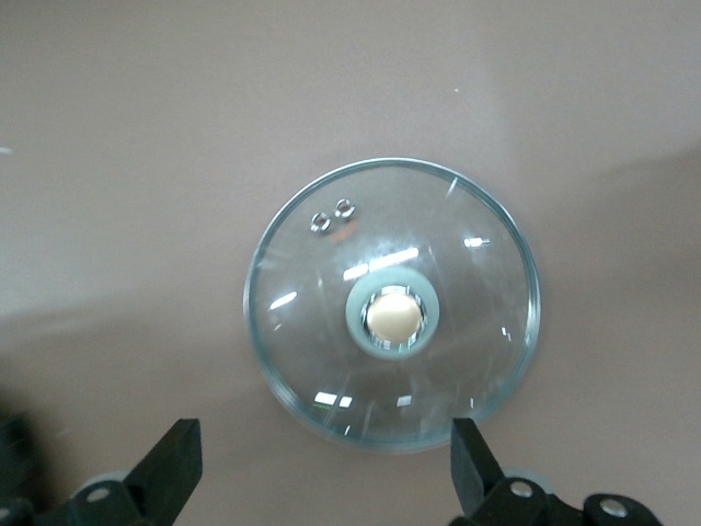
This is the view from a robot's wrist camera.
Operator: Give me the direct distance from the lid located at (390, 317) to the surface at (513, 447). Answer in centimeters.
Robot: 16.5 centimetres
Operator: Can you tell how far the surface at (32, 124) is from the camera (centimeters)?
Robot: 35.3 centimetres
Operator: What distance is there between the surface at (150, 510) and the surface at (32, 124) (centimeters)?
Robot: 37.2 centimetres
